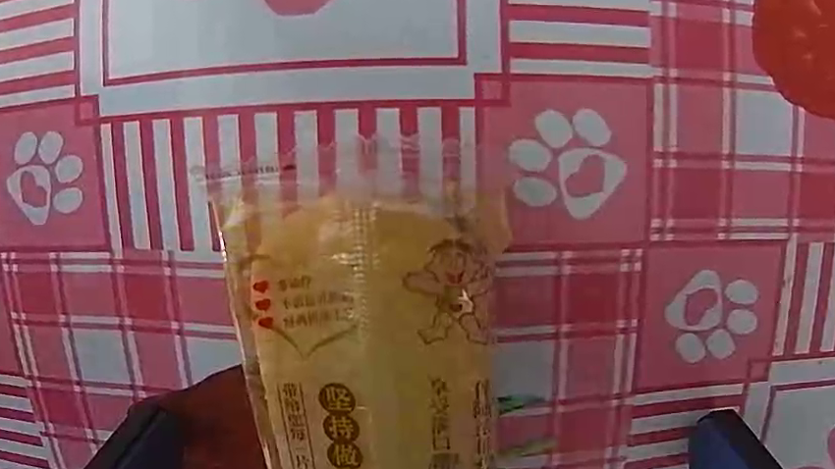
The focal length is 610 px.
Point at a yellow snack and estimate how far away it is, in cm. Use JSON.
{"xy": [364, 302], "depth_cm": 9.8}
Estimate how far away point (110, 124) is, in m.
0.108
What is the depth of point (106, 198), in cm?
11.1
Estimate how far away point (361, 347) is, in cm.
9.9
